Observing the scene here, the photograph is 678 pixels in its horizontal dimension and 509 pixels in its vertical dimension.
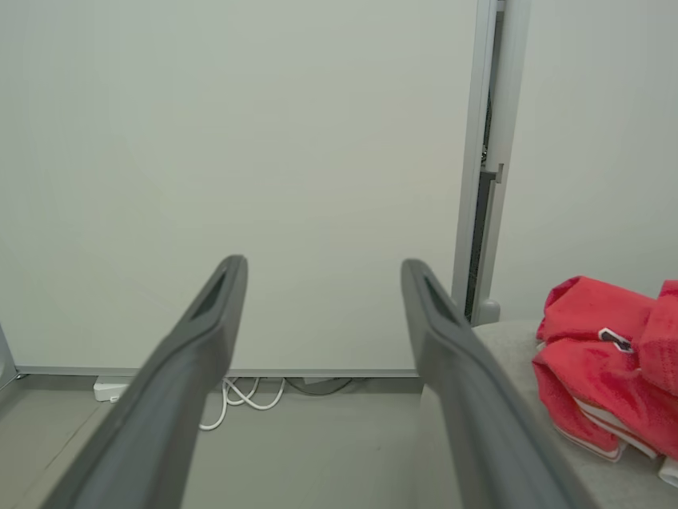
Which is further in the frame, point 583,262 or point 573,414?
point 583,262

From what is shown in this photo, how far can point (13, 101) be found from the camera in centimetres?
63.3

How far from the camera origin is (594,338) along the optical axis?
31.6cm

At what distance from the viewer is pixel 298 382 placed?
906mm

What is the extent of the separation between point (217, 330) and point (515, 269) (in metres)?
0.750

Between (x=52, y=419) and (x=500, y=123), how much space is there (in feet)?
3.428

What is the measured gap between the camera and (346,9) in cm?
58.6

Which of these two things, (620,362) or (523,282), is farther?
(523,282)

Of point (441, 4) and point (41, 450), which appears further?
point (41, 450)

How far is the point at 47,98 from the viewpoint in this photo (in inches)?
24.89

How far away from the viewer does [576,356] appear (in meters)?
0.303

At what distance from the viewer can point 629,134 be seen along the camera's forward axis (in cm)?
64.3

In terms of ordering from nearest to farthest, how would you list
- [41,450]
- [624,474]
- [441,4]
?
1. [624,474]
2. [441,4]
3. [41,450]

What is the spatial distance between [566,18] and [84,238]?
90.3 cm

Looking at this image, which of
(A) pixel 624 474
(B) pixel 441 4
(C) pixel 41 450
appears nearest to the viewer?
(A) pixel 624 474

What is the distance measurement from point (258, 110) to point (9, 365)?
30.92 inches

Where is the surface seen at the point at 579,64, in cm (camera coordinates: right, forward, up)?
(37.4, 60.7, 29.7)

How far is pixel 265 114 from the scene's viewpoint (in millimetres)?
643

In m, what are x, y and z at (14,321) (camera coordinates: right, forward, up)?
(-0.690, 0.794, -0.142)

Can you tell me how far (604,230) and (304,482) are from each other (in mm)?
692

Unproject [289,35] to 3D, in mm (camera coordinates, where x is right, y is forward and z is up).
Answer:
(-78, 599, 340)

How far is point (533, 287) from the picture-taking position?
2.486 ft

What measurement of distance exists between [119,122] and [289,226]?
33.7 cm
